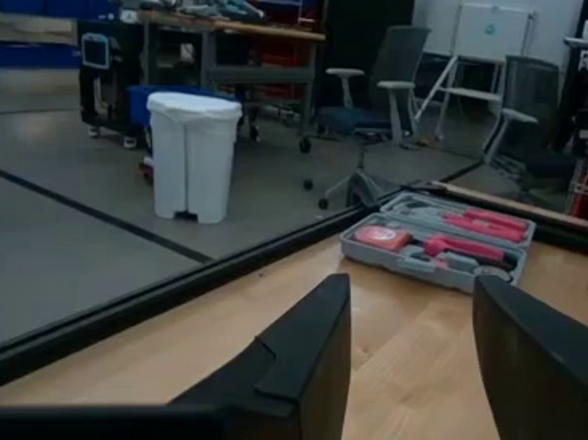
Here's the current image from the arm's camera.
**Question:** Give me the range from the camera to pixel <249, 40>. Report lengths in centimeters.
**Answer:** 427.5 cm

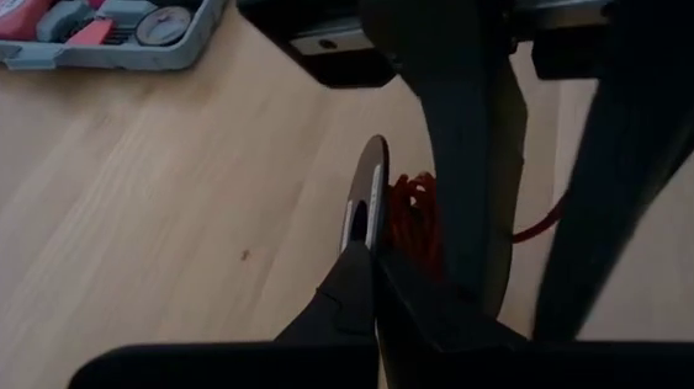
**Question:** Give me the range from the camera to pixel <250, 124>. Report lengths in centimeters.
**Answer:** 24.8 cm

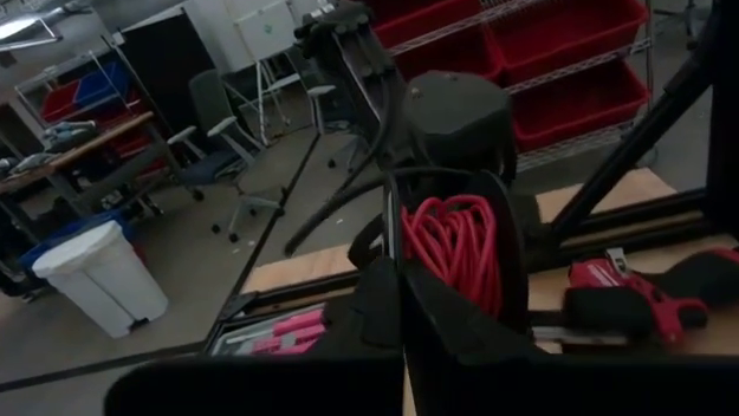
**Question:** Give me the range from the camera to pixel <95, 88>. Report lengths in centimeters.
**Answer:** 460.1 cm

